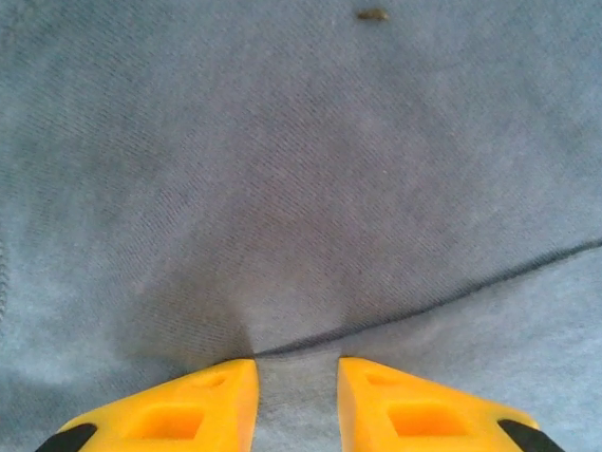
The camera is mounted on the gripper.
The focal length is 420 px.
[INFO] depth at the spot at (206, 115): 3 in
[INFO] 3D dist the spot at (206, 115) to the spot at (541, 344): 4 in
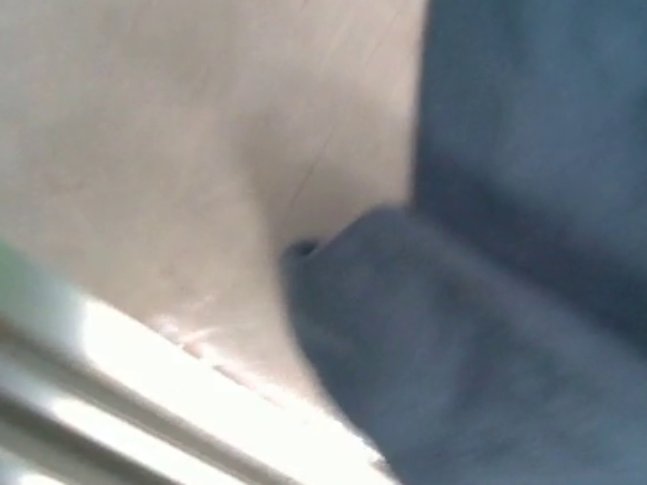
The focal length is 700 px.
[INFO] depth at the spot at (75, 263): 6 in
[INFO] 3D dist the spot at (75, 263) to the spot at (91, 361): 1 in
